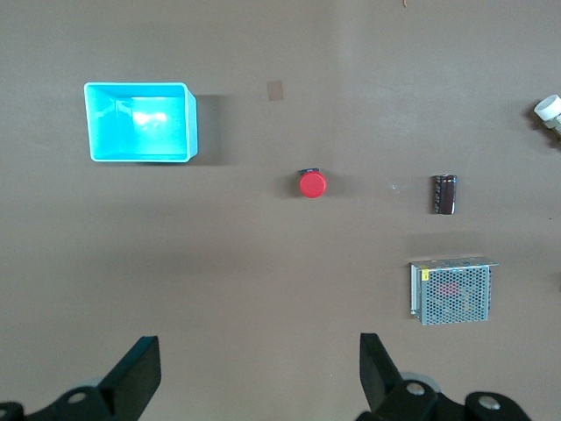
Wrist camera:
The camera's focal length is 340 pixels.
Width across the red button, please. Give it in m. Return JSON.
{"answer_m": 0.04}
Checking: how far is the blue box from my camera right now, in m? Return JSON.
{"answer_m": 0.54}
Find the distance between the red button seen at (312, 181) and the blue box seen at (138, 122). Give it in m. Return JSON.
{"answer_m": 0.30}
